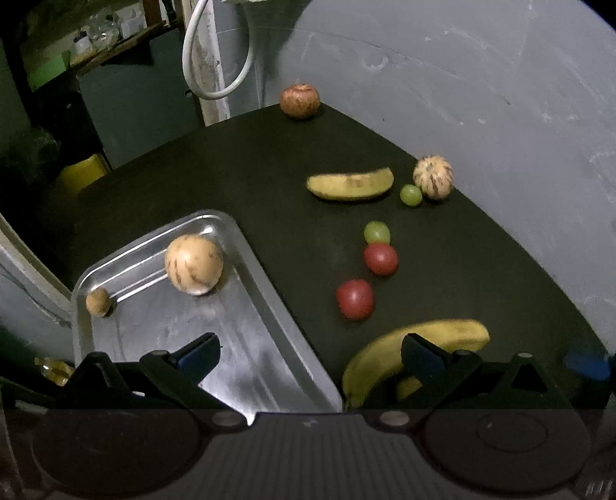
sensor-to-spot at (330, 294) distance	257 millimetres
direct distance the spot at (111, 110)–the spot at (290, 388)	1093 millimetres
the spot at (473, 294) to the spot at (79, 170) straight line	1752 millimetres
deeper object, the spot at (290, 388) vs the spot at (473, 294)	the spot at (473, 294)
farthest of the spot at (307, 225) and the spot at (111, 110)	the spot at (111, 110)
